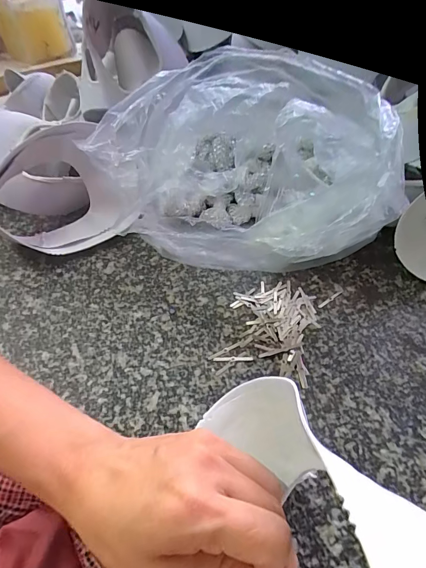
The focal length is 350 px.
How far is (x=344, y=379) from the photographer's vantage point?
252 mm

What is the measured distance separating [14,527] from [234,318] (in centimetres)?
25.8

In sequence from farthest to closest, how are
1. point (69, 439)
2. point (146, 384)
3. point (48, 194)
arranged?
point (48, 194)
point (146, 384)
point (69, 439)

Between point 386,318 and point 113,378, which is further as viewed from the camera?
point 386,318

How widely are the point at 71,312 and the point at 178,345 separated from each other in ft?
0.329

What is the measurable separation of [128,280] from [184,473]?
0.667 feet

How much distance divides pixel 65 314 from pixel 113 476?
168mm

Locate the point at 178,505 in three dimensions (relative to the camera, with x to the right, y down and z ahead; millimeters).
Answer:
(-14, 89, 141)

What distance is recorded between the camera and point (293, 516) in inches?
7.73

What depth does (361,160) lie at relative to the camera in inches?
10.85

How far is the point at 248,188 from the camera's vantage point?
372mm

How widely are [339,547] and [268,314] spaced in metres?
0.156

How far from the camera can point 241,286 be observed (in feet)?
1.034

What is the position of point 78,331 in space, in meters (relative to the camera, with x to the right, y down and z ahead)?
(-0.110, 0.039, 0.286)

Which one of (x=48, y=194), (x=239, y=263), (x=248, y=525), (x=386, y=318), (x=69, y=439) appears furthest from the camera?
(x=48, y=194)

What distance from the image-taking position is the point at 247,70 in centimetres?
33.5

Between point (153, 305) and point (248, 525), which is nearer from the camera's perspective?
point (248, 525)

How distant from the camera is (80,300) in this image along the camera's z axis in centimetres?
30.9

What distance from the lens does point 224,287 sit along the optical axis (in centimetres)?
31.6

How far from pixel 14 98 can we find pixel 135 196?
0.352 metres

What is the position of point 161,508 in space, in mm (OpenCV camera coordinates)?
(-21, 92, 143)

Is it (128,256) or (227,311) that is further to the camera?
(128,256)

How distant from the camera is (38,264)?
1.106ft
